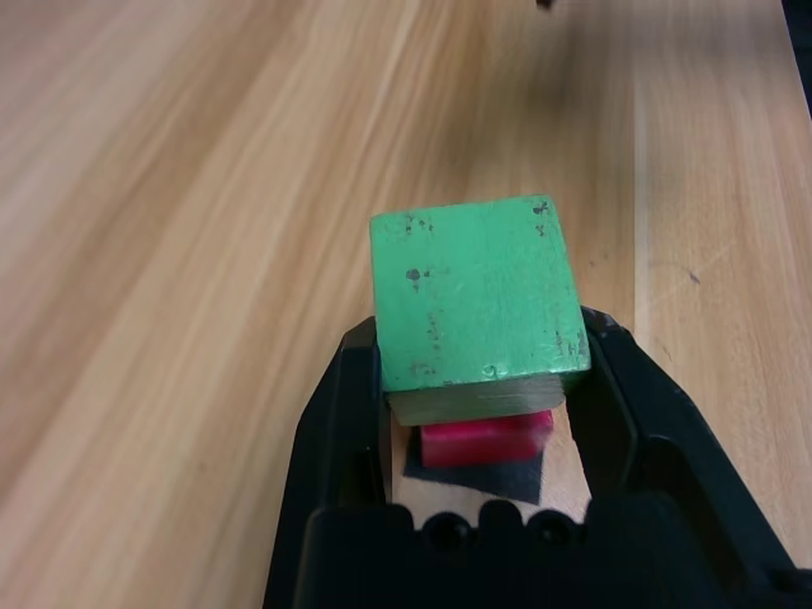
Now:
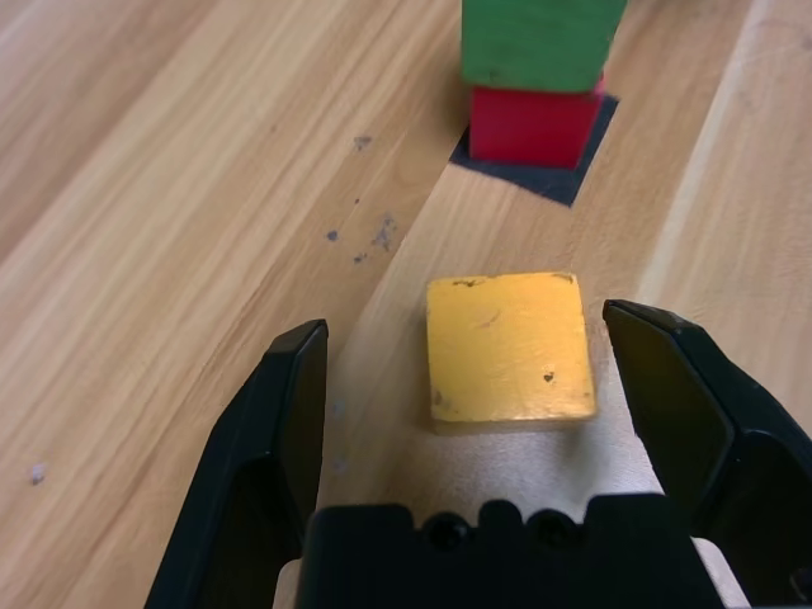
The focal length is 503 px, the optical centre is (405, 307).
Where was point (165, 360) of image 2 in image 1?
out of view
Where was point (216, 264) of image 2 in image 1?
out of view
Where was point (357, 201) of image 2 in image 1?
hidden
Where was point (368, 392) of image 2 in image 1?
out of view
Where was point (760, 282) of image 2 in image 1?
hidden
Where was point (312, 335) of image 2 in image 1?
on the gripper
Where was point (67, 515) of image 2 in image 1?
out of view
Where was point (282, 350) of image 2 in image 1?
on the gripper
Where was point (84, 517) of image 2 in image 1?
out of view
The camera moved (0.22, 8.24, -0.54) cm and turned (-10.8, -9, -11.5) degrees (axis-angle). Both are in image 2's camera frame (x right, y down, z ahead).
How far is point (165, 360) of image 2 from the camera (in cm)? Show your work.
In image 1: out of view, so can't triangulate
Depth by eye ≈ 17.4 cm
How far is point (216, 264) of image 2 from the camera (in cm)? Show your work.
In image 1: out of view, so can't triangulate
Depth by eye ≈ 18.5 cm
